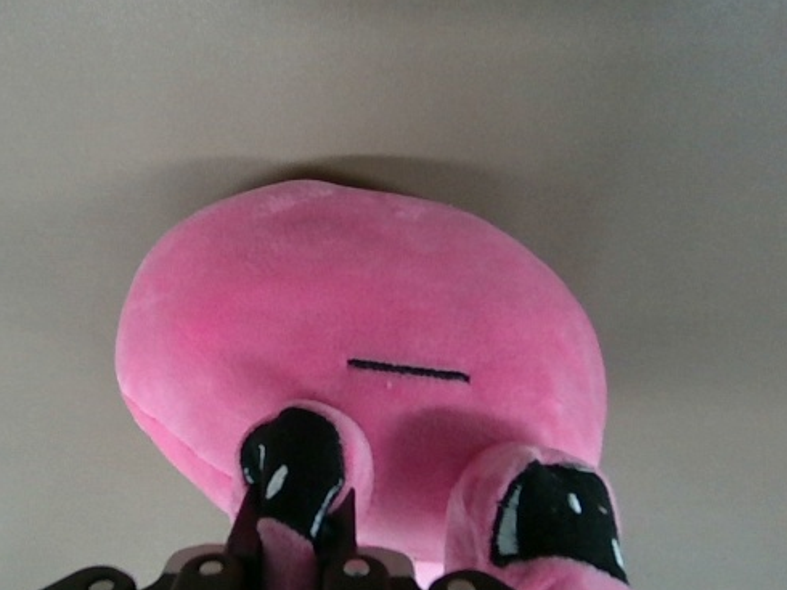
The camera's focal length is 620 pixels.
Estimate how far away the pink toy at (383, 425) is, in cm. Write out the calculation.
Actual size ≈ 13.9 cm
Opposite edges: (168, 456), (604, 394)
Size in pixels = √((604 − 168)² + (456 − 394)²) = 440 px
Depth = focal length × actual size ÷ size in pixels = 620 × 13.9 ÷ 440 = 19.6 cm
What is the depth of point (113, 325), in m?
0.31
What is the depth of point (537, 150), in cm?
26.7
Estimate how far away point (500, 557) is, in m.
0.14
